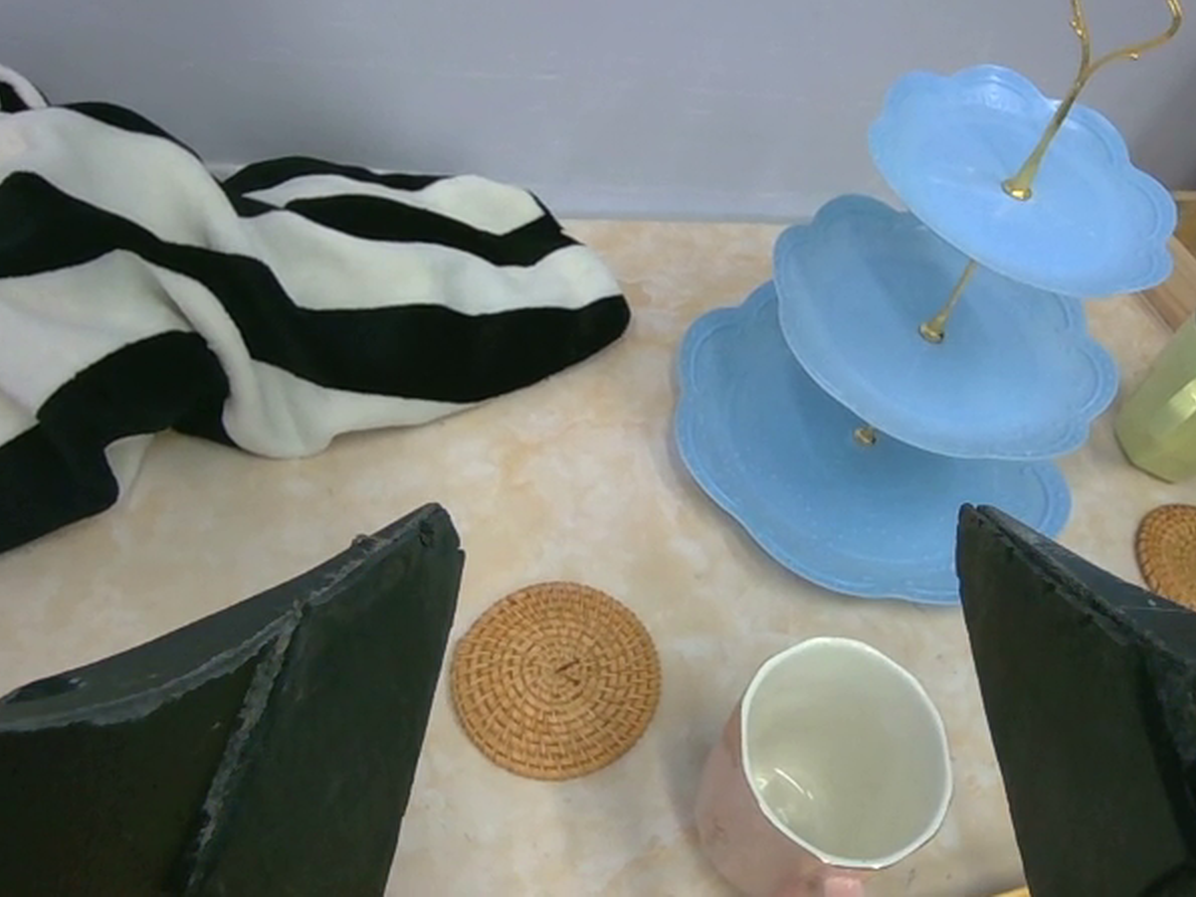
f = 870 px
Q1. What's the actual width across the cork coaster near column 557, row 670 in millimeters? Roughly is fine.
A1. 97 mm

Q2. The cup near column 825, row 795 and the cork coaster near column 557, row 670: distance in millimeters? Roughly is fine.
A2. 137 mm

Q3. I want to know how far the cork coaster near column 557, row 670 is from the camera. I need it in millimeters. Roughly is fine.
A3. 418 mm

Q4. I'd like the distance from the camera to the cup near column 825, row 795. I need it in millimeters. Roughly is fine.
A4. 396 mm

